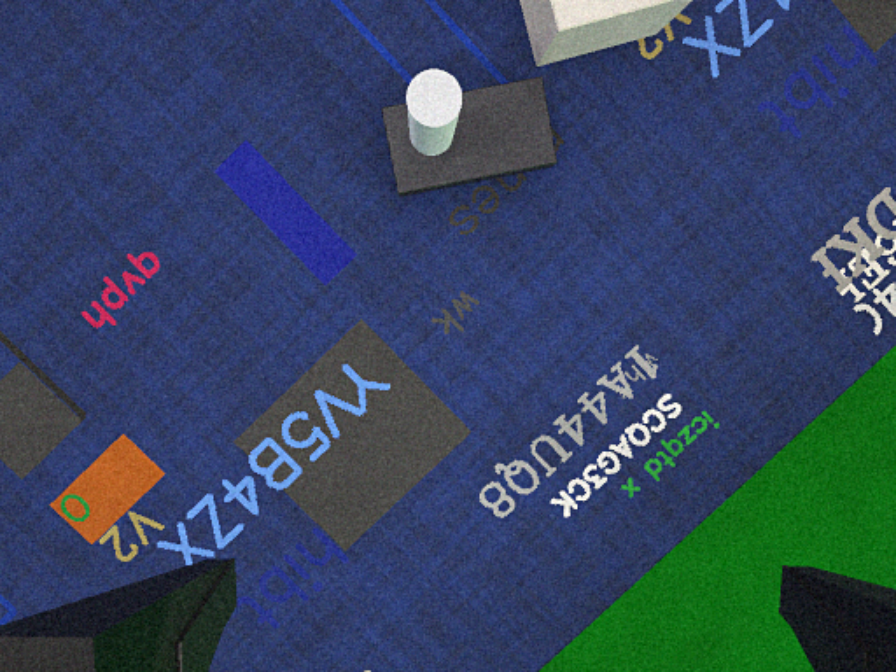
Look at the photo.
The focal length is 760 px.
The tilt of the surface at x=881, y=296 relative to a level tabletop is 0°.
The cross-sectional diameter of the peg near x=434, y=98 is 17 mm.
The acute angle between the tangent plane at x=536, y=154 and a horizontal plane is 1°.
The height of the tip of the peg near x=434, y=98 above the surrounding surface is 68 mm.
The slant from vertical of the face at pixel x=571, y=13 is 90°.
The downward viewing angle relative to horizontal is 83°.
